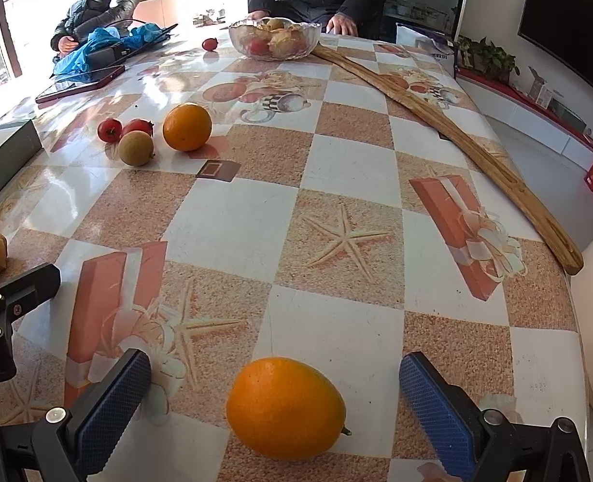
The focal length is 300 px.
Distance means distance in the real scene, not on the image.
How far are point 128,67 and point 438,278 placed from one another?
486 millimetres

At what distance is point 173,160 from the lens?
18.8 cm

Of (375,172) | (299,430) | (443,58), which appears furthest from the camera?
(443,58)

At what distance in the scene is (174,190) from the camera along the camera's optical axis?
16.9cm

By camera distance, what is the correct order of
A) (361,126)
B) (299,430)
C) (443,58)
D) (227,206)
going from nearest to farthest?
(299,430)
(227,206)
(361,126)
(443,58)

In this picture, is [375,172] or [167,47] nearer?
[375,172]

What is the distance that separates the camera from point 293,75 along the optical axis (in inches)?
11.79

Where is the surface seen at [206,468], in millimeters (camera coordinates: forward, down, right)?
(80, 81, -31)

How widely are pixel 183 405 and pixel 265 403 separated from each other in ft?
0.138

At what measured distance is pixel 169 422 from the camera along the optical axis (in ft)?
0.294

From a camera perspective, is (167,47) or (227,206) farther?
(167,47)

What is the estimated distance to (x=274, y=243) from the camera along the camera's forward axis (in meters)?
0.147

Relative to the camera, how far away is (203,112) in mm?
181

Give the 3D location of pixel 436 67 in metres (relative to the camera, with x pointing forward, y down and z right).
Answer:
(0.386, -0.283, 0.229)

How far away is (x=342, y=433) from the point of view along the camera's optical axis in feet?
0.305

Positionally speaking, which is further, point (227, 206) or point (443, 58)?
point (443, 58)

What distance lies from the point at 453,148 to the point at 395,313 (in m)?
0.174

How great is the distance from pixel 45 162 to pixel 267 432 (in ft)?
0.912

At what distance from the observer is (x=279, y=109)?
0.781 ft

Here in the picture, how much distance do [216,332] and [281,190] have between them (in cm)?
9.1

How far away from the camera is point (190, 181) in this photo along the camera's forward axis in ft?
0.571

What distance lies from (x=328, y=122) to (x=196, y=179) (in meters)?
0.117

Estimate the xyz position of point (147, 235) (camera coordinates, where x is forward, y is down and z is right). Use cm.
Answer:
(14.5, -0.4, -7.9)
